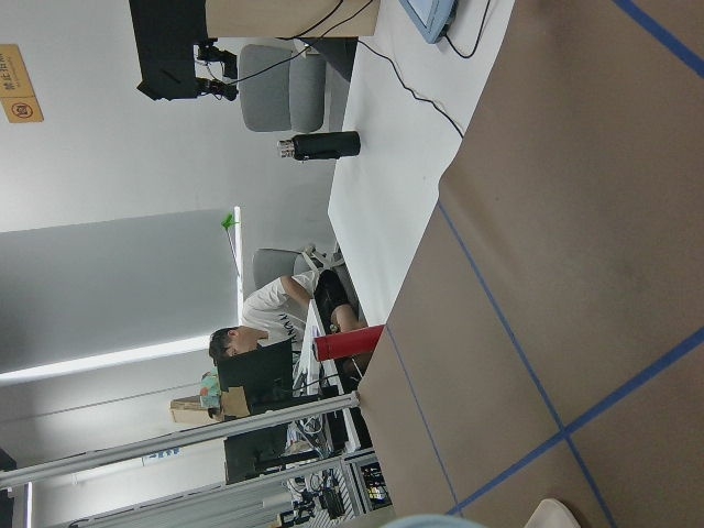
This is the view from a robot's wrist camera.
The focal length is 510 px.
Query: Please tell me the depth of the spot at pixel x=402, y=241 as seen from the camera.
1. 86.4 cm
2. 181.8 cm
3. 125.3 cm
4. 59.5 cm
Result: 3. 125.3 cm
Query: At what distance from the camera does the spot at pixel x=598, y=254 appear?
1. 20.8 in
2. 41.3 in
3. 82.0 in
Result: 1. 20.8 in
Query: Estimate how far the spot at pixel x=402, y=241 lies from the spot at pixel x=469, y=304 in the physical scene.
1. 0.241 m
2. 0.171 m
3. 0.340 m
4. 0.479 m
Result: 4. 0.479 m
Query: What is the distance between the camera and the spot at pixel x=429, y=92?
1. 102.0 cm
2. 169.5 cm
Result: 1. 102.0 cm
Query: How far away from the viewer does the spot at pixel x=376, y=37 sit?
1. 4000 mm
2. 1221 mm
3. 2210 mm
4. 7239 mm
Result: 2. 1221 mm
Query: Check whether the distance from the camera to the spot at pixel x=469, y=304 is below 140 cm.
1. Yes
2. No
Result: 1. Yes
